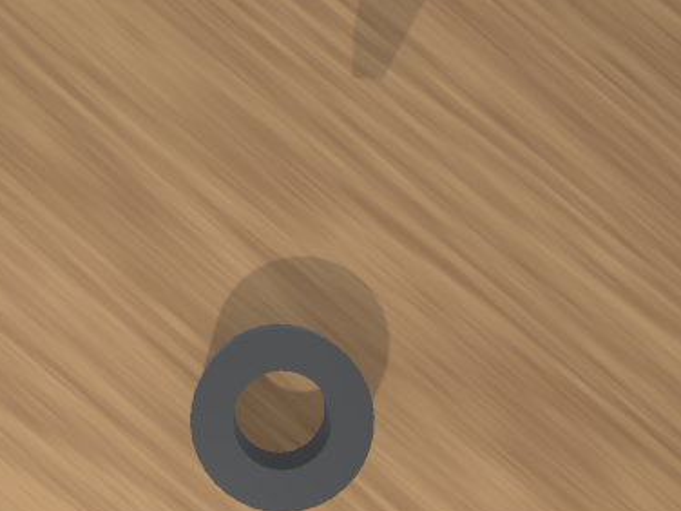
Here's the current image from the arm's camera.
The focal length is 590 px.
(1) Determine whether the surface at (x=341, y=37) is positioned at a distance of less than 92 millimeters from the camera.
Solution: no
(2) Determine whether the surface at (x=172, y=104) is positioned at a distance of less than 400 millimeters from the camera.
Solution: yes
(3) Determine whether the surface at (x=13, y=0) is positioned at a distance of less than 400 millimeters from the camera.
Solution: yes
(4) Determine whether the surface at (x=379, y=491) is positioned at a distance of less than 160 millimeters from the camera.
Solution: no
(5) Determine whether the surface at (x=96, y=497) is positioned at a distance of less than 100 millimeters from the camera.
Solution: no
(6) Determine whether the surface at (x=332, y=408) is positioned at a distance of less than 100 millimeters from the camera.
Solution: no
